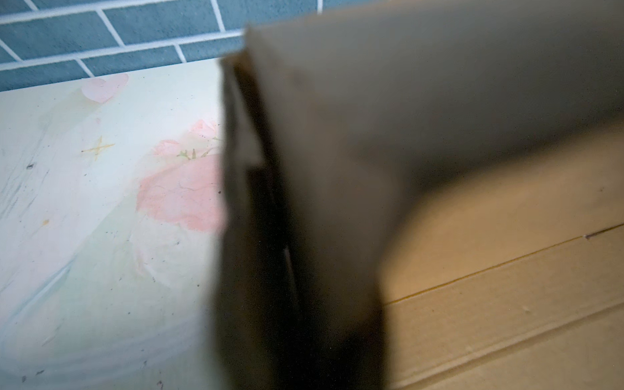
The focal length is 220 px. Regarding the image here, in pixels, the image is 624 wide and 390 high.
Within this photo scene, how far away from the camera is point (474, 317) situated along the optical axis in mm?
123

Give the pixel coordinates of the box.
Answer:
(341,151)

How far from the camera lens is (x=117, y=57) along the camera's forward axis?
30.3 centimetres

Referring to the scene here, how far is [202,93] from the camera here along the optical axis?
0.257m

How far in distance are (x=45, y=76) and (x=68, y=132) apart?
0.147m

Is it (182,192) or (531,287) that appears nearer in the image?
(531,287)

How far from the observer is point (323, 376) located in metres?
0.065

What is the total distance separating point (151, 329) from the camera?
13.6 cm

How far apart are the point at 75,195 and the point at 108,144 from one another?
56 mm

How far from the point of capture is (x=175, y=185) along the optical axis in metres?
0.194

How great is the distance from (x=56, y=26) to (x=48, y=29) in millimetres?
11

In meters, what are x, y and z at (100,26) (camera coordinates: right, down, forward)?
(-0.251, -0.185, 0.277)

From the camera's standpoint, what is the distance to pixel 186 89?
262 mm

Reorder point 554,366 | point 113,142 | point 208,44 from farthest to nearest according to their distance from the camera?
point 208,44 > point 113,142 > point 554,366

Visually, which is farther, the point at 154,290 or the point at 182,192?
the point at 182,192

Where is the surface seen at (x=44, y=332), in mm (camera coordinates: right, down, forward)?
(-178, 85, 137)

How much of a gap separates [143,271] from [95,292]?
33 mm

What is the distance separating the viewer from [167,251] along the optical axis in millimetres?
163
